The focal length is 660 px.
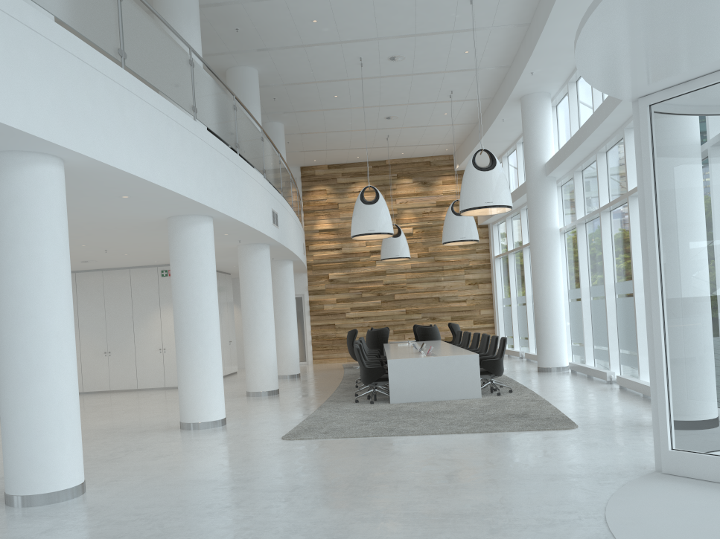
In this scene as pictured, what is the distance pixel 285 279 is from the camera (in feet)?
56.4

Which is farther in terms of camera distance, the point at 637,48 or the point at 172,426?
the point at 172,426

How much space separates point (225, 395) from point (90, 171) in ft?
26.5

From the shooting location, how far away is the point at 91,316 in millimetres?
16429

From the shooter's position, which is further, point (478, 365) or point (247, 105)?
point (247, 105)

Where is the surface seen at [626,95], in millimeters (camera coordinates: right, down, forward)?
(2171, -1413, 5511)

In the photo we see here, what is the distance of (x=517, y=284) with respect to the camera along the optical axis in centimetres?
1996

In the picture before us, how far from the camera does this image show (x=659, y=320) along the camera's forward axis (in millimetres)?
5411

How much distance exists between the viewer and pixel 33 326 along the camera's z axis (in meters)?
5.72

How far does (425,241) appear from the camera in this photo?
22.2 meters

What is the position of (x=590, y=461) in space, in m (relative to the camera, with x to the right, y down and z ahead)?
(2.12, 1.77, 5.97)

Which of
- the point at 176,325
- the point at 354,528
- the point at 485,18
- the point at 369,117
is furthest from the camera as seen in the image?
the point at 369,117

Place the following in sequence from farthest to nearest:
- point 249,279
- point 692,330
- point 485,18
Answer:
point 249,279, point 485,18, point 692,330

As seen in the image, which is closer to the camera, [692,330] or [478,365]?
[692,330]

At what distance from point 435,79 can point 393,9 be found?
3.68 meters

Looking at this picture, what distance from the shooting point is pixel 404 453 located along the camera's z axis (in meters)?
6.80

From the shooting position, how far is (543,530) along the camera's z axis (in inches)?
164

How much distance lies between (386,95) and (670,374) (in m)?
11.9

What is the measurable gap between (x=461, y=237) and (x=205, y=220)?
740 centimetres

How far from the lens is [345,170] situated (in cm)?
2252

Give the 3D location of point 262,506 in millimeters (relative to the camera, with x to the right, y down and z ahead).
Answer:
(-778, 1891, 5135)

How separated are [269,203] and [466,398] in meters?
5.29

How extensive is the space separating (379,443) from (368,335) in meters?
10.5
